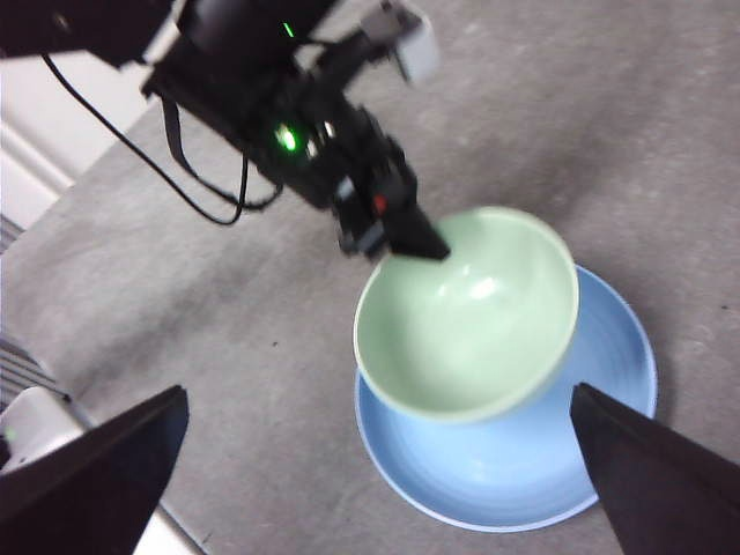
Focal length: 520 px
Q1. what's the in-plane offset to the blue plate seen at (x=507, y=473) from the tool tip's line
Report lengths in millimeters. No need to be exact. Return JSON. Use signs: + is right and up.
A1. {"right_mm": 82, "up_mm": -169}

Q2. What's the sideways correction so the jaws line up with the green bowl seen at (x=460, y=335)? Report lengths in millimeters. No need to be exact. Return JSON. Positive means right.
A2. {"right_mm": 53}

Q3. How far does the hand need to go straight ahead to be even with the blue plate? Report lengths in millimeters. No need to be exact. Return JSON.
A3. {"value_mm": 165}

